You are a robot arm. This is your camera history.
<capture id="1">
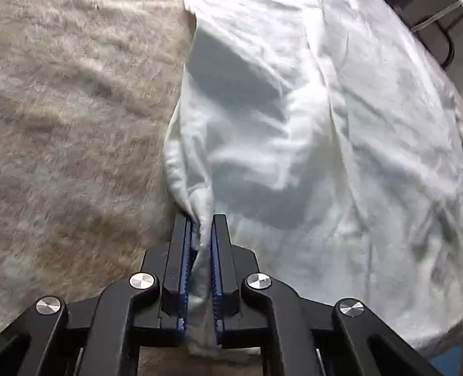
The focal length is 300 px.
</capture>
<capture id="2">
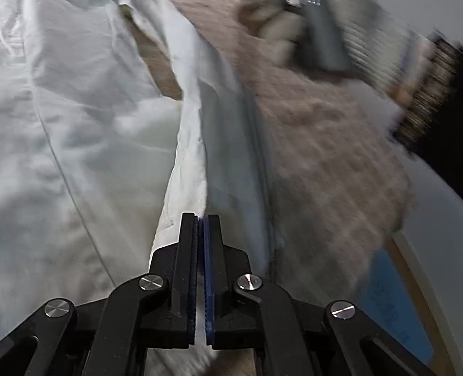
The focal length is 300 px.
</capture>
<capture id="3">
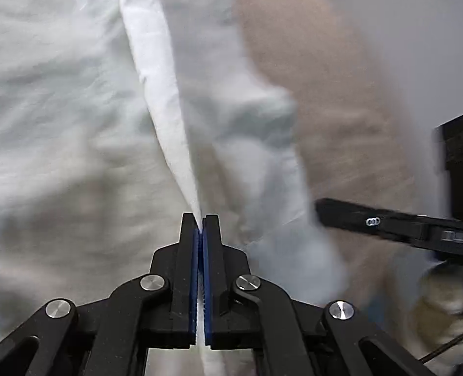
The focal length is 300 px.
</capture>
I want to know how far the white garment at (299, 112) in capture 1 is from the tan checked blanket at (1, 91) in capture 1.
16.3 cm or so.
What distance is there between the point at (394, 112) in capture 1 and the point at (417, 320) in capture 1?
Roughly 19.4 cm in a straight line.
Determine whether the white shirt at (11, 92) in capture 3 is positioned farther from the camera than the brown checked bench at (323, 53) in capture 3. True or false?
False
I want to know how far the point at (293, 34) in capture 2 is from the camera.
Maybe 21.3 cm.
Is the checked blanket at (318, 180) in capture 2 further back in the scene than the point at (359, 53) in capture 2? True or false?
True
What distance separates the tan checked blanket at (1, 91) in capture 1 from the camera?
That's 9.9 cm.
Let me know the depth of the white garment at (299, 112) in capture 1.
It's roughly 17.9 cm from the lens.
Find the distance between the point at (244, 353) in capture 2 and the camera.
Maybe 15.7 cm.
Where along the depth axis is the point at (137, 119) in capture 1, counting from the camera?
Its depth is about 13.4 cm.
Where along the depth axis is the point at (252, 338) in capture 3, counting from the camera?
Its depth is about 8.2 cm.
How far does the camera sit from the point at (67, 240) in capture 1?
10.2 cm from the camera.
